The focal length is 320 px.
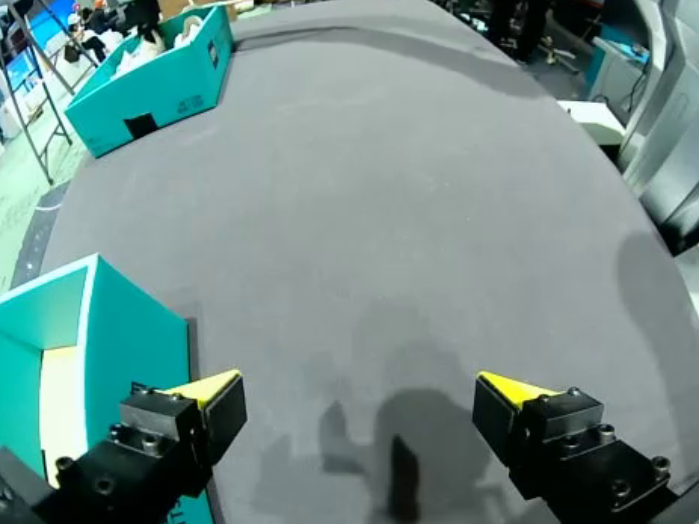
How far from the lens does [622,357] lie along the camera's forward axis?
23.2 centimetres

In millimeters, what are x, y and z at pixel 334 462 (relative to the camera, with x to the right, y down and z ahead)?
(-16, 166, 228)

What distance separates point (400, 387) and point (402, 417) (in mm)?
27

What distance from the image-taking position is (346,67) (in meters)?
0.517

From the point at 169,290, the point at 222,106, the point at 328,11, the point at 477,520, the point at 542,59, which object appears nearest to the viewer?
the point at 477,520

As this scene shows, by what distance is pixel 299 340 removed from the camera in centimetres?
28.4

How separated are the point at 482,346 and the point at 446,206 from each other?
0.160 metres

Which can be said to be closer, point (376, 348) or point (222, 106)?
point (376, 348)

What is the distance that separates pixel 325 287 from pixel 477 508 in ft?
0.821

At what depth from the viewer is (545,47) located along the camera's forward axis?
2.020 m

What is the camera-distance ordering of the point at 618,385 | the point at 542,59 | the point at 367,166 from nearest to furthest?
the point at 618,385 → the point at 367,166 → the point at 542,59

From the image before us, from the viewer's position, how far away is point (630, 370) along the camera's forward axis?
8.78 inches

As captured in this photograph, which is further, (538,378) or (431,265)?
(431,265)

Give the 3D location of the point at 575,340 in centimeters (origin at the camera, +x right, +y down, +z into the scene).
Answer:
(22.2, 7.8, 25.1)

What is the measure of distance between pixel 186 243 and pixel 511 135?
46.1 cm

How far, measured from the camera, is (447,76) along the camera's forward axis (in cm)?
48.1

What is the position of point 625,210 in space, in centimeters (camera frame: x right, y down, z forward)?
(38.1, -7.3, 31.6)

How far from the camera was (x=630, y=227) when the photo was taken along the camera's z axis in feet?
0.993

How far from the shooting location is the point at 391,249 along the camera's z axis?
0.320 m

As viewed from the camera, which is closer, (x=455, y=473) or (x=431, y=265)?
(x=455, y=473)

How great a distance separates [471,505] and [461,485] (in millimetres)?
23

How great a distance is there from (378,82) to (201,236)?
1.226 ft

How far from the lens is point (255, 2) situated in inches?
132.74
